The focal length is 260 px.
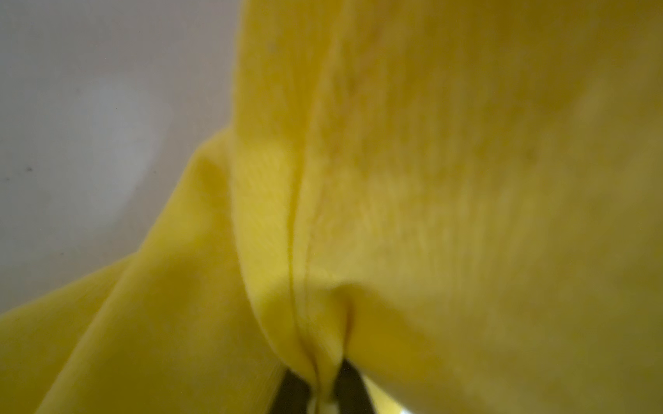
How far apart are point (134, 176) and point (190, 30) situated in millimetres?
52

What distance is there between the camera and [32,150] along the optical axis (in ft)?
0.27

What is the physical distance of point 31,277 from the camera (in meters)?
0.08

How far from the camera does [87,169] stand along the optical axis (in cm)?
8.4

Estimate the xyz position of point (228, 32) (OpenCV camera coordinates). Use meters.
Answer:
(-0.038, -0.060, 0.095)

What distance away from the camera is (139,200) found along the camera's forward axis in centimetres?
8.7

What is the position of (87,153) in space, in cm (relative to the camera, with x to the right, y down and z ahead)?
(-8.2, -1.7, 8.5)

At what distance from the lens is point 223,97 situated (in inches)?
3.69

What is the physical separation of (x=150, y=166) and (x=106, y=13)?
0.05m

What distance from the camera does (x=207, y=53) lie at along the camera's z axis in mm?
93

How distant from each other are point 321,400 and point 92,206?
0.305ft

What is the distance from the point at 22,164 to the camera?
0.08m

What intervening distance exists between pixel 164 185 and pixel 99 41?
0.166 ft

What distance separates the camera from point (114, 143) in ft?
0.28

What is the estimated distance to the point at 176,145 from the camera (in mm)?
90

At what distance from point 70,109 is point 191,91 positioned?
0.127 ft

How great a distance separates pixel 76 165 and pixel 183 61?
0.05 metres

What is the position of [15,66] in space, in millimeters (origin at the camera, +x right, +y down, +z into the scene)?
(-103, -43, 82)
